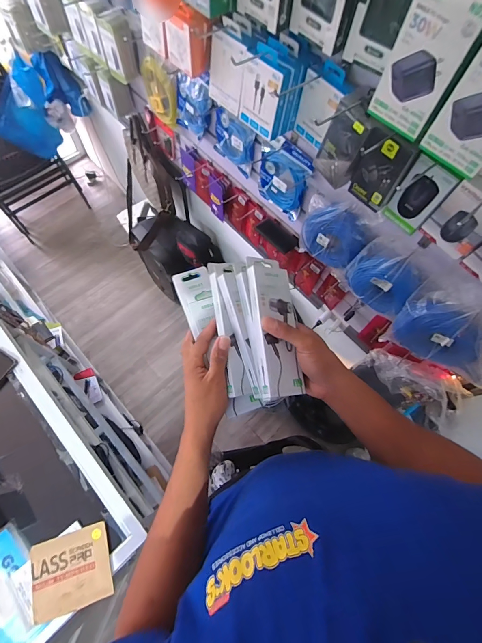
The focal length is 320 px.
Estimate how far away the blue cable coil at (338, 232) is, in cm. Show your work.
Opposite edges: (307, 214), (358, 254)
Physical span ~ 16.8 cm
Span in pixels = sqrt((358 - 307)**2 + (254 - 214)**2) = 65 px
Depth = focal length * physical span / span in pixels = 320 * 16.8 / 65 = 82.7 cm
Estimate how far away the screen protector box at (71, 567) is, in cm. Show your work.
Opposite edges: (103, 521), (35, 624)
Physical span ~ 25.8 cm
Span in pixels = sqrt((103 - 35)**2 + (624 - 521)**2) = 123 px
Depth = focal length * physical span / span in pixels = 320 * 25.8 / 123 = 67.1 cm
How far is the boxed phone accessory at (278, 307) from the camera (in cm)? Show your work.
Opposite edges: (266, 260), (283, 398)
Physical span ~ 19.2 cm
Span in pixels = sqrt((283 - 266)**2 + (398 - 260)**2) = 139 px
Depth = focal length * physical span / span in pixels = 320 * 19.2 / 139 = 44.2 cm
